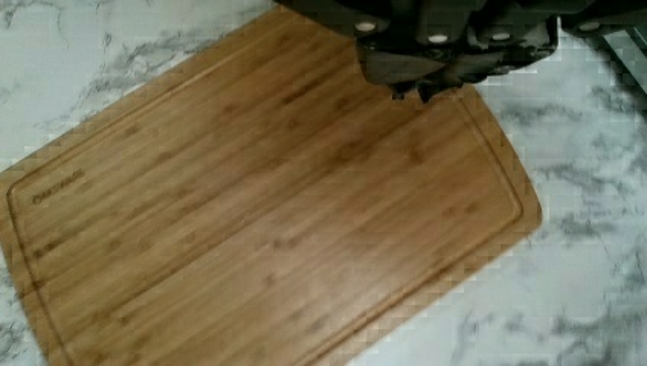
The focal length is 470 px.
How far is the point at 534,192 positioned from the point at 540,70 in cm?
12.3

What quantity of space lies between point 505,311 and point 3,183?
1.478ft

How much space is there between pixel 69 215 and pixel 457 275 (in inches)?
13.14

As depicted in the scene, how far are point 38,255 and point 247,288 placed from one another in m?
0.182

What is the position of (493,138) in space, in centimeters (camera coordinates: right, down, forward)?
(14.2, -3.5, 41.3)

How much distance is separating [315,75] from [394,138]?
92 mm

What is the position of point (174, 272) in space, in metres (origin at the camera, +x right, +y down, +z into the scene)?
(-0.131, 0.079, 0.395)

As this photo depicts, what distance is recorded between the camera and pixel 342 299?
38.8 centimetres

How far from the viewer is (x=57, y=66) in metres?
0.454

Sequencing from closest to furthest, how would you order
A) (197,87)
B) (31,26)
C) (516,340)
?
(516,340)
(197,87)
(31,26)

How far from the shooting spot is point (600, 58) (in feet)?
1.463

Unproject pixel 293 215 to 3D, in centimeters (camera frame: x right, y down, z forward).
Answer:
(-3.2, 3.2, 40.2)

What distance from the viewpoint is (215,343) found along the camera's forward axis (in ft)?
1.257

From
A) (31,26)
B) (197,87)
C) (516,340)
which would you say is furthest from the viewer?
(31,26)

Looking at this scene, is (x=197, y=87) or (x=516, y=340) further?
(x=197, y=87)

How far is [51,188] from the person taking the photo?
41.3 cm

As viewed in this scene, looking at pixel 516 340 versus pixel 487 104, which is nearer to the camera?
pixel 516 340

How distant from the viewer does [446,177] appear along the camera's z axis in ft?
1.334

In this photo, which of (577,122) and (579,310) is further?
(577,122)

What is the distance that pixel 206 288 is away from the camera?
15.41 inches

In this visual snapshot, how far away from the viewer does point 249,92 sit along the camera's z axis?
0.425 metres

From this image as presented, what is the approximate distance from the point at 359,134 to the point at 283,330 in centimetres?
17.7

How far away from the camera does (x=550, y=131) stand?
0.431 metres
